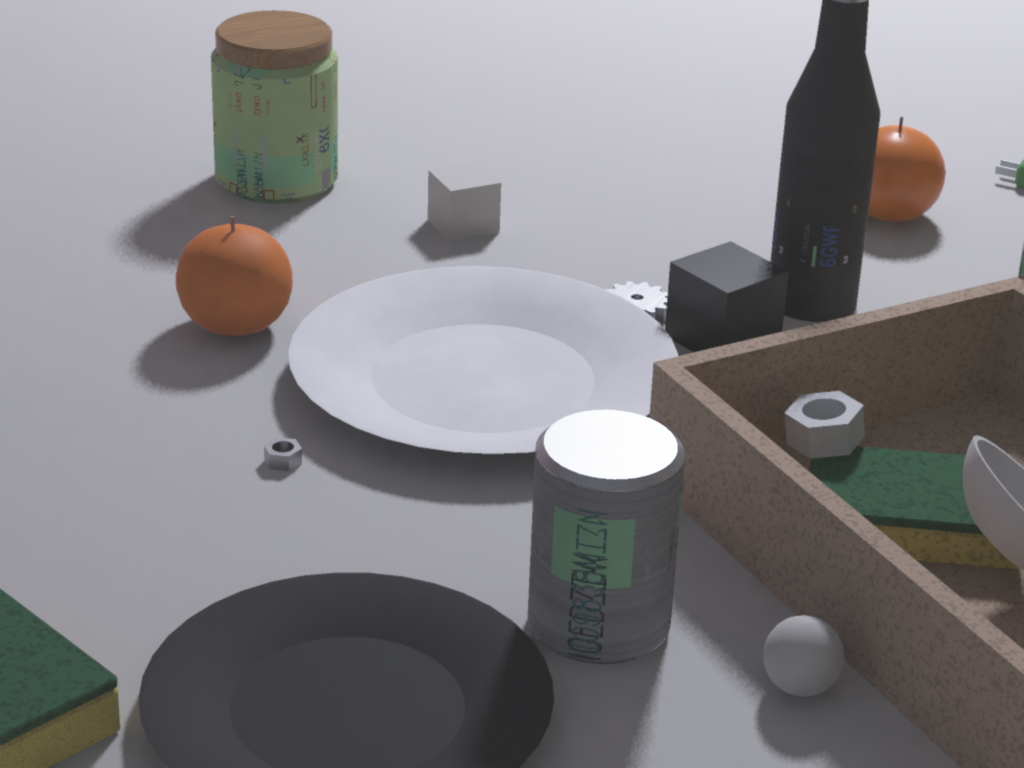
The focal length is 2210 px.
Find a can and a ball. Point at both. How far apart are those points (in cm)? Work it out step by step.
Can: pixel (604, 535), depth ≈ 107.6 cm
Ball: pixel (803, 656), depth ≈ 107.7 cm
Offset across the image ≈ 11.3 cm
Depth offset = 107.7 - 107.6 = 0.1 cm
Straight-line distance = √(offset across the image² + depth offset²) = √(11.3² + 0.1²) = 11.3 cm
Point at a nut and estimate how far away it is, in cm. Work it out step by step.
Location: (824, 424)
Opposite edges: (786, 428), (863, 421)
Apparent size = √((863 - 786)² + (428 - 421)²) = 77 px
Actual size ≈ 4.3 cm
Distance from the camera = focal length × actual size / apparent size = 2210 × 4.3 / 77 = 123.4 cm
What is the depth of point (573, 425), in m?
1.108
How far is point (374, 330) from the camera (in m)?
1.403
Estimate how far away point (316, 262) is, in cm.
150.5
